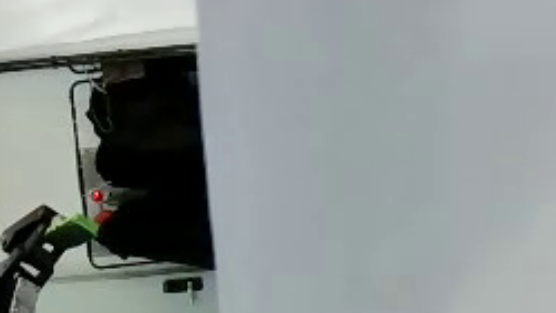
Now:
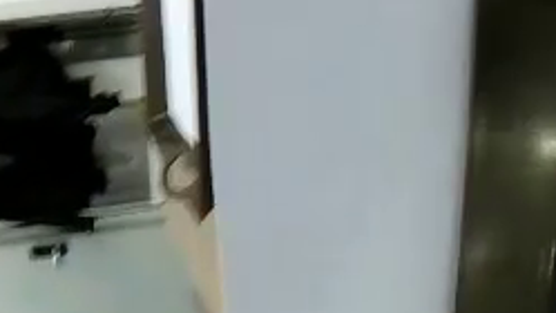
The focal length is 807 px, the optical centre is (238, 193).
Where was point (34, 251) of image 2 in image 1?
[168, 285]
